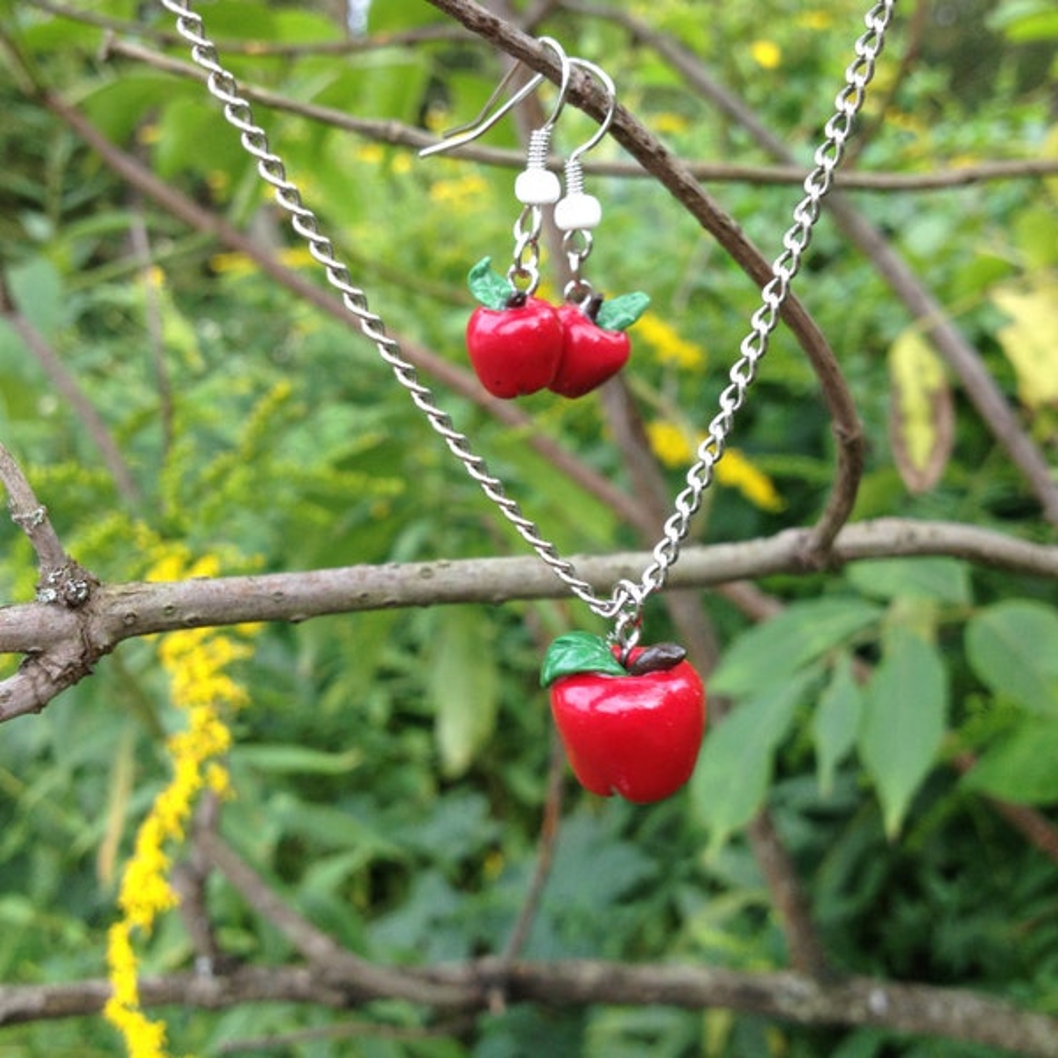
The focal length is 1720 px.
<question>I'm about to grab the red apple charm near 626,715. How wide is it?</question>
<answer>around 1.6 cm</answer>
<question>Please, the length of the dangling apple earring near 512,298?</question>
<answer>around 3.8 cm</answer>
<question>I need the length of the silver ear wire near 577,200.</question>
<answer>around 2.6 cm</answer>
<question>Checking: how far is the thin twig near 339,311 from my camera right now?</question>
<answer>around 32.3 cm</answer>
